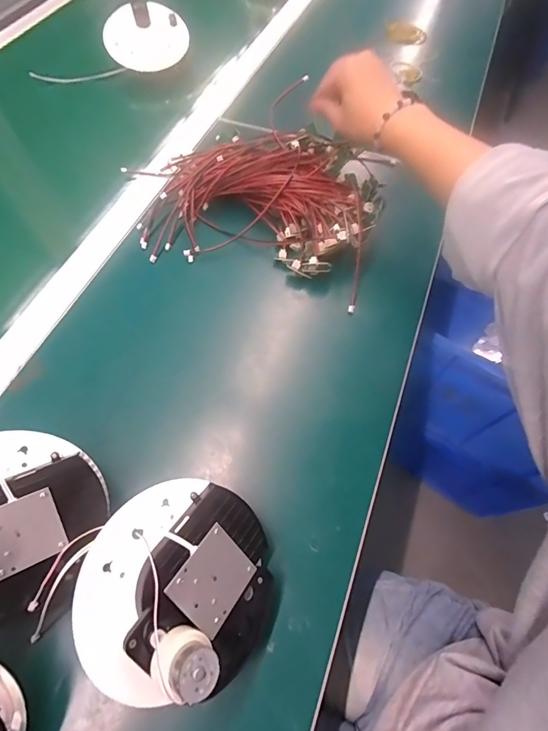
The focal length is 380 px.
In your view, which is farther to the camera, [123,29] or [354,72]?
[123,29]

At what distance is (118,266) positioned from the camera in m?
0.423

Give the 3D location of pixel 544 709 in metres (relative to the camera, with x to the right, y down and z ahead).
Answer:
(0.144, 0.183, 0.201)

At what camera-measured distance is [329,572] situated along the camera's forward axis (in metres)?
0.291

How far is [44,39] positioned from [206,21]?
322 mm

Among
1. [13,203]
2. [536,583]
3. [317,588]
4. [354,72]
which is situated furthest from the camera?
[13,203]

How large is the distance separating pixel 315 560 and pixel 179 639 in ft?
0.393

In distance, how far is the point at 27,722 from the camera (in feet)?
0.777

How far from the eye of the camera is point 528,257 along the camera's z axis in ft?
0.849

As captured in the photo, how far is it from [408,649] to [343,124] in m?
0.529

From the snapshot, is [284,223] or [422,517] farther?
[422,517]

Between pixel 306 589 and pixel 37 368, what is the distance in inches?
12.38

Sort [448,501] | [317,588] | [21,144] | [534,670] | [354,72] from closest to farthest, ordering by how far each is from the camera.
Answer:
[534,670] → [317,588] → [354,72] → [21,144] → [448,501]

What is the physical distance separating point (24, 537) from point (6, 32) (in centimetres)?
88.1

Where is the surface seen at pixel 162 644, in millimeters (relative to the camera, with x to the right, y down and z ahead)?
(-61, 153, 207)

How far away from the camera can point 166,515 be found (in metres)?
0.250

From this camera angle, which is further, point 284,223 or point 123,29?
point 123,29

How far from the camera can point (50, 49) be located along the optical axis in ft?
2.360

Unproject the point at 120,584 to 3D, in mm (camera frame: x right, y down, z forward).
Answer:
(-91, 130, 223)

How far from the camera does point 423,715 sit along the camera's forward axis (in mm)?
310

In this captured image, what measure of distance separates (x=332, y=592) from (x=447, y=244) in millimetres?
292

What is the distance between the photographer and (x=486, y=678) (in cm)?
31.0

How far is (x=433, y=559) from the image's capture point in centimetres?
98.5
